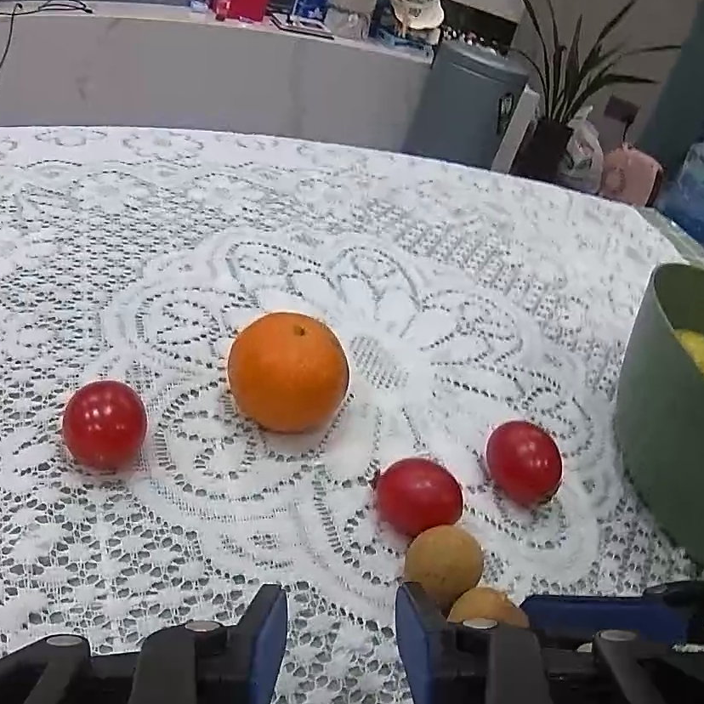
Q1. In a horizontally mirrored copy of this shot, the orange near (286, 366) sits on which side of the red fruit near (102, 419), right or left?
A1. Left.

Q2. Tap the red fruit near (102, 419) on its right side, camera view. Does the red fruit near (102, 419) end up closer or farther, relative to the orange near (286, 366)?
A2. Farther.

